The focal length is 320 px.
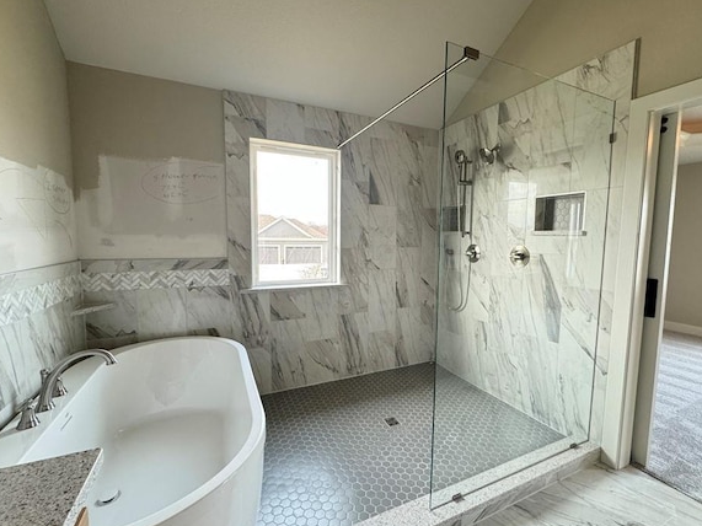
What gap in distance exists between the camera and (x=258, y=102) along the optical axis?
2.54 metres

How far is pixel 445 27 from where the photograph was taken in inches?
88.7

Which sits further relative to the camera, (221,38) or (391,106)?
(391,106)

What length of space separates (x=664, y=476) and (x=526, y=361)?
0.87 m

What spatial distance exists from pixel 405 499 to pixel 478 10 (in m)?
3.02

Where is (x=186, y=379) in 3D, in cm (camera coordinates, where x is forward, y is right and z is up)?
(228, -114, -81)

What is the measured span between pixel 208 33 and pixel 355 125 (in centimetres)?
127

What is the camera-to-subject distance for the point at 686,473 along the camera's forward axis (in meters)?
1.73

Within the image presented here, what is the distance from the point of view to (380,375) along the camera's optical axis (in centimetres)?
307

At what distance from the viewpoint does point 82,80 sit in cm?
214

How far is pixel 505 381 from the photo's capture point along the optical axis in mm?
2476

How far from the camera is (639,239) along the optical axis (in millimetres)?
1682

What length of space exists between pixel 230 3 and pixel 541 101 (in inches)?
80.4

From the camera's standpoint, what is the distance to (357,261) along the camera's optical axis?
9.83 ft

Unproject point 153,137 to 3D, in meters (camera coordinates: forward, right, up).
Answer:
(2.30, -1.37, 0.88)

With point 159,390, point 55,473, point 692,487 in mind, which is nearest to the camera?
point 55,473

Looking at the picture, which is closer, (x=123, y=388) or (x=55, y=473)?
(x=55, y=473)

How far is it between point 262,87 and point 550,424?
10.4ft

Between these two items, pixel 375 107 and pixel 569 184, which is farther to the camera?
pixel 375 107

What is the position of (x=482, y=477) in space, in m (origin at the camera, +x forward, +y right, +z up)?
(1.66, 0.69, -1.11)

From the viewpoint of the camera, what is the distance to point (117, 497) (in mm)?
1551

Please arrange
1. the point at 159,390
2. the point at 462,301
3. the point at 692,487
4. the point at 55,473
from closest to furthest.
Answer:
1. the point at 55,473
2. the point at 692,487
3. the point at 159,390
4. the point at 462,301

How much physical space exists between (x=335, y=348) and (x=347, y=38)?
2428mm
